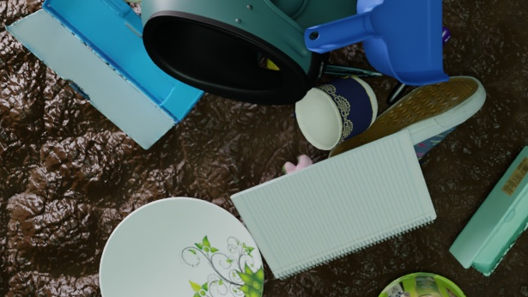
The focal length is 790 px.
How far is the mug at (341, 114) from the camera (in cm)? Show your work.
Endpoints: (301, 131), (372, 89)
Physical span: about 11.3 cm
Span in the image = sqrt((372 - 301)^2 + (131 - 89)^2) = 82 px
Distance = focal length * physical span / span in the image = 790 * 11.3 / 82 = 108.9 cm
